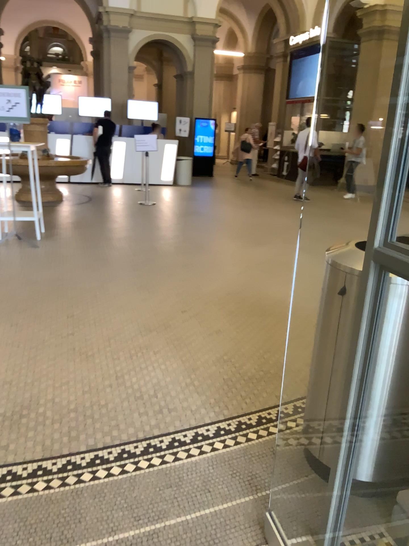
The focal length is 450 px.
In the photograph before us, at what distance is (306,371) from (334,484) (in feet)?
4.37

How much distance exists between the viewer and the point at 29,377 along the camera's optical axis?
2.70m

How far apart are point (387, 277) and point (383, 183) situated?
0.41 m

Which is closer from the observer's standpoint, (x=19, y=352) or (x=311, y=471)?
(x=311, y=471)

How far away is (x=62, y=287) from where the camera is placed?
164 inches

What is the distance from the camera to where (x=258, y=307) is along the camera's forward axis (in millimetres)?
3971

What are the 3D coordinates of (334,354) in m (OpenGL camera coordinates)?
(0.53, -0.34, -1.87)

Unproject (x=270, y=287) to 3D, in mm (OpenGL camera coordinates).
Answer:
(639, -162, -4453)

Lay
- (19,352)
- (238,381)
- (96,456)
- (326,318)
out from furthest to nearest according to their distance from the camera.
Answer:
(19,352), (238,381), (96,456), (326,318)

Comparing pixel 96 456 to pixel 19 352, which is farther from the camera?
pixel 19 352

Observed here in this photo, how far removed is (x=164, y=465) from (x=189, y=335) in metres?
1.38

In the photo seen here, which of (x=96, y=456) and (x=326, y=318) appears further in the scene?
(x=96, y=456)

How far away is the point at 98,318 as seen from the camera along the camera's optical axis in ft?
11.8

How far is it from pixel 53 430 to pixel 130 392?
0.49 m

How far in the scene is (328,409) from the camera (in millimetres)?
2098

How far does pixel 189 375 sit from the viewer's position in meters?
2.82

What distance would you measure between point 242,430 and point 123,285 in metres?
2.31

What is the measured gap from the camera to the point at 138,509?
5.90 feet

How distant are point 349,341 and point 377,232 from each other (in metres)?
0.47

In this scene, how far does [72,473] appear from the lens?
6.49 ft

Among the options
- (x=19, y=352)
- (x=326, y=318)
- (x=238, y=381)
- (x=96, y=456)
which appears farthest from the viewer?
(x=19, y=352)

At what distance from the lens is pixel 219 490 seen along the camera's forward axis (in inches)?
75.6

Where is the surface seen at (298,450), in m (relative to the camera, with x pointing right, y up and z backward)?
(0.45, -0.87, -2.20)
